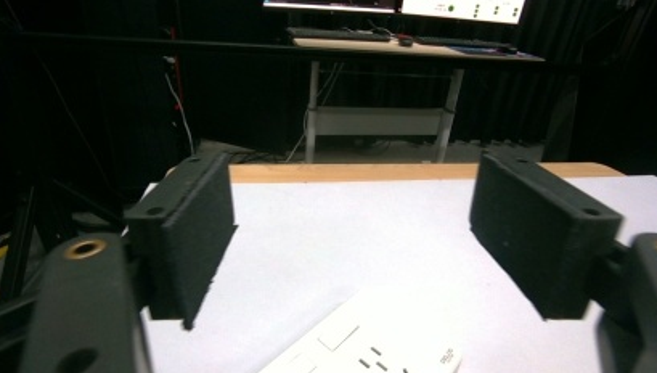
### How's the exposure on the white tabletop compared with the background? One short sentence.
The tabletop is very bright and washed out near the bottom center, while the background is mostly dark.

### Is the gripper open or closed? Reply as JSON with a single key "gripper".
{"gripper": "open"}

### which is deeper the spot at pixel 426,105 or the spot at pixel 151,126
spot at pixel 426,105

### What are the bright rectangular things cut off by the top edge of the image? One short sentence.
They're the lower parts of two lit computer monitors.

